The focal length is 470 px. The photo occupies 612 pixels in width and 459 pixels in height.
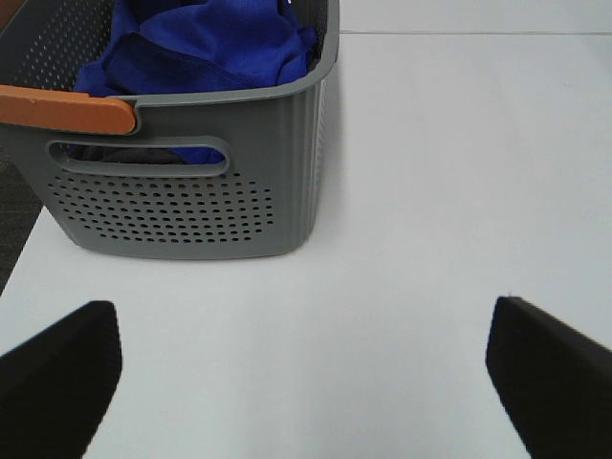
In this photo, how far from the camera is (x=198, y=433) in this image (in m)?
0.335

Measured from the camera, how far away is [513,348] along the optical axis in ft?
0.358

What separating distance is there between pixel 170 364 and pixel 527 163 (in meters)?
0.411

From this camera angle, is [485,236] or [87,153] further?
[485,236]

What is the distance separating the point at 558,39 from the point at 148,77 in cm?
57.7

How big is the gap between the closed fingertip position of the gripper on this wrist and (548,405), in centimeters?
5.6

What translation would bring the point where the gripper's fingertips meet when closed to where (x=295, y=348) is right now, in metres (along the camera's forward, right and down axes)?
(0.255, -0.006, 0.079)

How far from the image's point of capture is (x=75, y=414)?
0.098 m

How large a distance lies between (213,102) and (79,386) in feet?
0.666

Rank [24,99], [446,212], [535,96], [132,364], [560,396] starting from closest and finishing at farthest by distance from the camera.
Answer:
1. [560,396]
2. [24,99]
3. [132,364]
4. [446,212]
5. [535,96]

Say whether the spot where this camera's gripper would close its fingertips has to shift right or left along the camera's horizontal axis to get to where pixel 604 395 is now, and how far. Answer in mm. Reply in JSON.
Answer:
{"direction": "right", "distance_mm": 51}

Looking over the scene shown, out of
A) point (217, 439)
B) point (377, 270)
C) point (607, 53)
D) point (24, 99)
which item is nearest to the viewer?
point (24, 99)

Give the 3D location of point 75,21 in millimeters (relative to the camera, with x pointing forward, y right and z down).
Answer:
(478, -230, -188)

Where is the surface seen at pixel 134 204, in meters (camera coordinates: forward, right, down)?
(0.360, -0.129, -0.003)

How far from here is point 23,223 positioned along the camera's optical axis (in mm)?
1280

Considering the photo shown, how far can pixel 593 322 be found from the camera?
39.1 cm

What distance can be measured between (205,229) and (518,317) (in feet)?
1.003

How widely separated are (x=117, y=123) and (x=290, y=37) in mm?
301

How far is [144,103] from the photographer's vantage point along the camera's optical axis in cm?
27.5

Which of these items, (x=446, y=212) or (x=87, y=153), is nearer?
(x=87, y=153)

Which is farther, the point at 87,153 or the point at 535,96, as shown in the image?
the point at 535,96

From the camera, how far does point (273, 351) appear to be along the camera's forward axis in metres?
0.374

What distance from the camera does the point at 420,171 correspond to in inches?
19.96

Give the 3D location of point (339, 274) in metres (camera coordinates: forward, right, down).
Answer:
(0.420, 0.032, 0.059)

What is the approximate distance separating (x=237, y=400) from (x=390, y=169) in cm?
28.1

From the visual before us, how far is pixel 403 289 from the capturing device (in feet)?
1.348

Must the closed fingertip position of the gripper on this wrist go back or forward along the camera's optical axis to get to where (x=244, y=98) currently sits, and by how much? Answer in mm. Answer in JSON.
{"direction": "forward", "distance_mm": 156}
